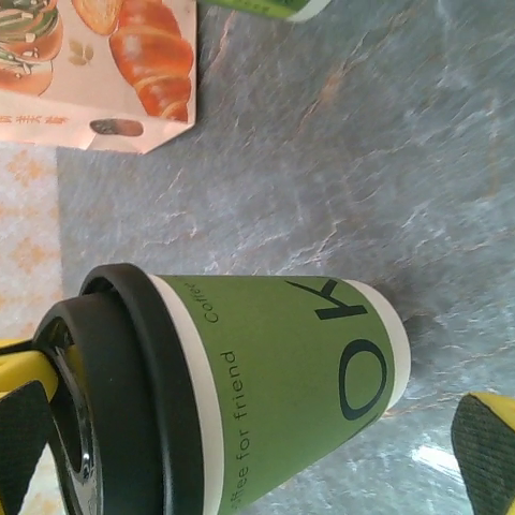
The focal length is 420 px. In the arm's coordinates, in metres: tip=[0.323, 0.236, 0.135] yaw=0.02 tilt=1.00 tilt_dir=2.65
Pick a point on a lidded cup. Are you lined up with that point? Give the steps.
Lidded cup: pixel (273, 365)
Going straight down, the gripper lands at: (489, 339)
Gap right in the picture ~ -0.016 m
Gap up in the picture ~ 0.003 m
Picture right, in the arm's axes = (cos(yaw), sin(yaw)) = (cos(0.02), sin(0.02)) = (1.000, 0.020)
Picture up, in the arm's axes = (-sin(yaw), cos(yaw)) = (-0.020, 1.000)
Move = gap right * picture right + gap up * picture up = -0.016 * (1.000, 0.020) + 0.003 * (-0.020, 1.000) = (-0.016, 0.003) m
New position = tip + move = (0.323, 0.236) + (-0.016, 0.003) = (0.307, 0.239) m
Length of the move = sqrt((-0.016)**2 + 0.003**2) = 0.016 m
Lined up (within 0.02 m)? 0.016 < 0.02, so yes
